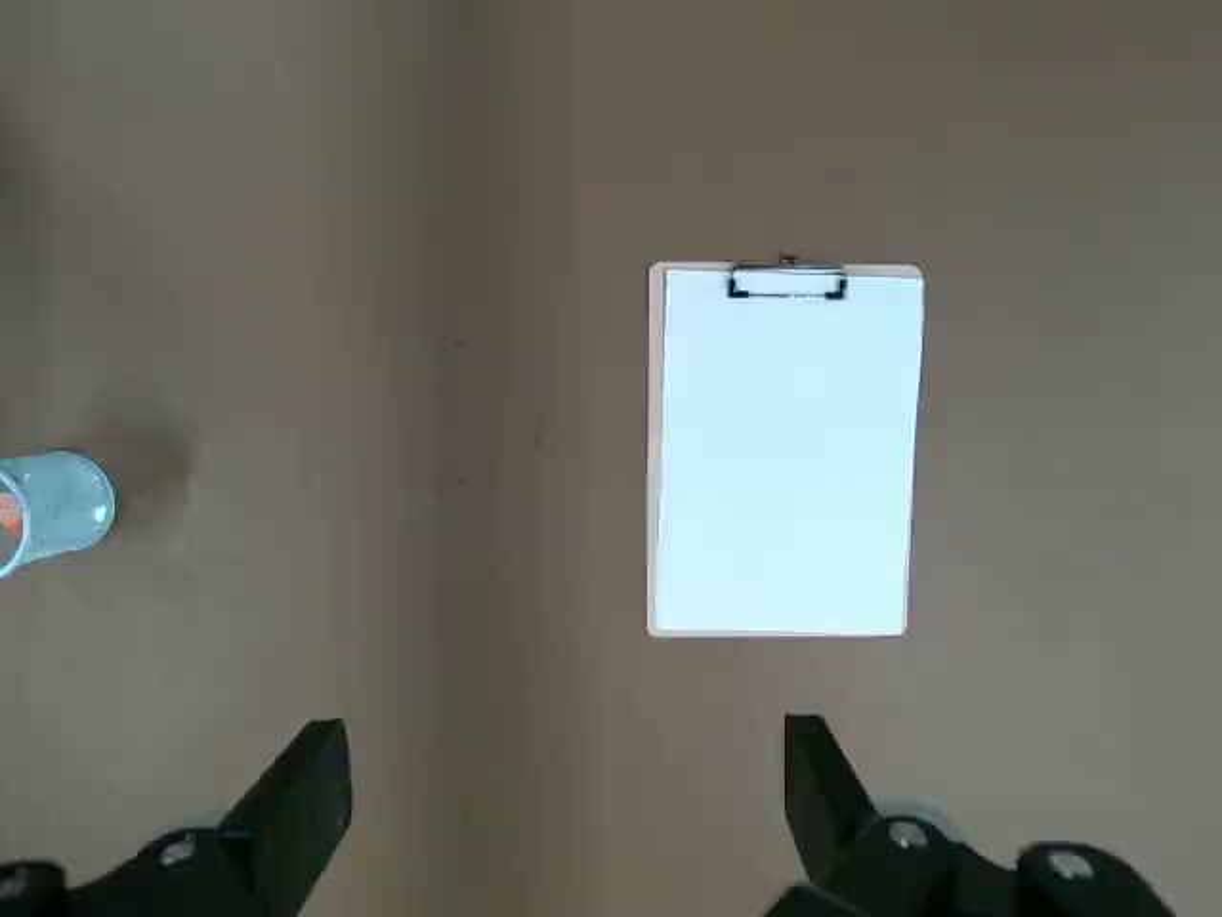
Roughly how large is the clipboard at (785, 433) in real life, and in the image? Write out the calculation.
Actual size: about 30.7 cm
Endpoints: (785, 266), (785, 637)
Size in the image = 637 - 266 = 371 px
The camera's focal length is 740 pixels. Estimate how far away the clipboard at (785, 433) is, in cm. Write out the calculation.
Distance from the camera = focal length * actual size / size in the image = 740 * 30.7 / 371 = 61.2 cm
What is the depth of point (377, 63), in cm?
57.8
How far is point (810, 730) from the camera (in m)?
0.128
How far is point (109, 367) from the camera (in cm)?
59.6
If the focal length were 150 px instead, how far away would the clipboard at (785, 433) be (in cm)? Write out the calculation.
Distance from the camera = focal length * actual size / size in the image = 150 * 30.7 / 371 = 12.4 cm
